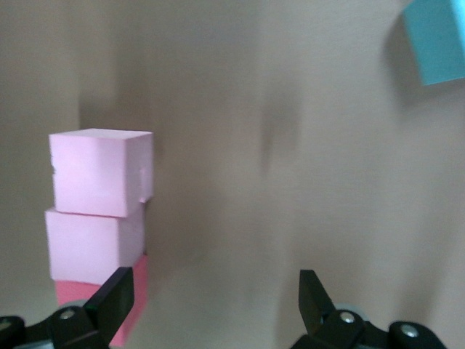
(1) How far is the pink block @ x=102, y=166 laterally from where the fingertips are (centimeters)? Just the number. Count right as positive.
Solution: -8.9
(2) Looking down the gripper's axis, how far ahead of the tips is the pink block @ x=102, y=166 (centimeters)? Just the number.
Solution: 5.2
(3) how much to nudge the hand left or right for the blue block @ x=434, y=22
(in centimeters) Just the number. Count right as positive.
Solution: 13.9
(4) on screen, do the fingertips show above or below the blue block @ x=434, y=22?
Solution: below
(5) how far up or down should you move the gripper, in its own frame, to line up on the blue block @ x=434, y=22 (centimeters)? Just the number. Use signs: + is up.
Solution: 16.0
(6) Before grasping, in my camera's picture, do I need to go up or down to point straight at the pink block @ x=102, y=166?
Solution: up
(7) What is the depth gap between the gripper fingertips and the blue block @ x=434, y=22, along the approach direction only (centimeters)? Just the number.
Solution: 3.0
